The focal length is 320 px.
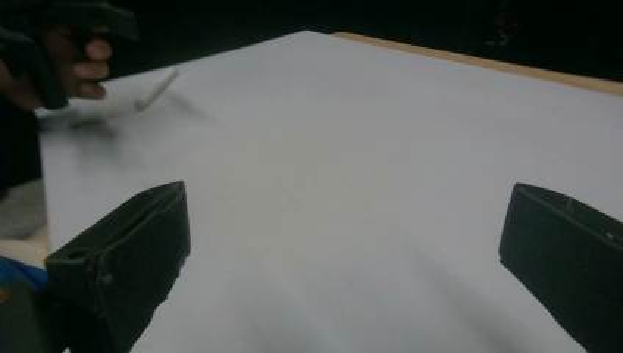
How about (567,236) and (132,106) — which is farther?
(132,106)

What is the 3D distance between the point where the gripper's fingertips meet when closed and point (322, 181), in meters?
0.14

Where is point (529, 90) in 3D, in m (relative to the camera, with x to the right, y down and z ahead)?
(0.250, -0.098, 0.362)

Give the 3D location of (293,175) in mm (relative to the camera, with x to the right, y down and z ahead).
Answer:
(-15, 0, 267)

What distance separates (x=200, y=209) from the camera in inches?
9.54

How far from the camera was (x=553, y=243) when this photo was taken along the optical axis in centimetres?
7.4

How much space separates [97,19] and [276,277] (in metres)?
0.31

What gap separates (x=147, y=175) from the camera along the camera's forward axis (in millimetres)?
286

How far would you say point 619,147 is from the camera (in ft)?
0.85

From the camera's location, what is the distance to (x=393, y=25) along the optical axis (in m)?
1.60

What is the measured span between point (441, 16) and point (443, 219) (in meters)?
1.55

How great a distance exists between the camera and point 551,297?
0.07 meters

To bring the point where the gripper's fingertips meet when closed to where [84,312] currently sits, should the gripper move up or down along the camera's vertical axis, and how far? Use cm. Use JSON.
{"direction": "down", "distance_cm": 1.8}

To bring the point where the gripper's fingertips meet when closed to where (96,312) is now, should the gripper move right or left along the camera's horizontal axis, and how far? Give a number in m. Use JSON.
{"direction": "left", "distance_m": 0.047}

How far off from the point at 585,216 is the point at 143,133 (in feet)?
1.25

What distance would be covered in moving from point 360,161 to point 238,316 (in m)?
0.16

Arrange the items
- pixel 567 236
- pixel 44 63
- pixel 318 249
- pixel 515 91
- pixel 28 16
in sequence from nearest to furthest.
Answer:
pixel 567 236 < pixel 318 249 < pixel 28 16 < pixel 44 63 < pixel 515 91

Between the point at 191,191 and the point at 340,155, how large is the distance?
13.0 cm

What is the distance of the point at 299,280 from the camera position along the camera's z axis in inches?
7.23

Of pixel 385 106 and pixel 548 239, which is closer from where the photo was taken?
pixel 548 239

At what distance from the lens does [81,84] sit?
13.77 inches

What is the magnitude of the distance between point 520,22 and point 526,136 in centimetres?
188.6

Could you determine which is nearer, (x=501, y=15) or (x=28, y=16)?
(x=28, y=16)

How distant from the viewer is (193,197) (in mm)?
254

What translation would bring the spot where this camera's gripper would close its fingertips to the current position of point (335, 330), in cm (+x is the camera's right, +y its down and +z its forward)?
(0.3, 7.0, 4.6)

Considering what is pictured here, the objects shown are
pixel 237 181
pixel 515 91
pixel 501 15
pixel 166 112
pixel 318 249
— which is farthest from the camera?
pixel 501 15

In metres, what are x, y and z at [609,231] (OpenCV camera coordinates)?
(0.061, 0.011, 0.065)
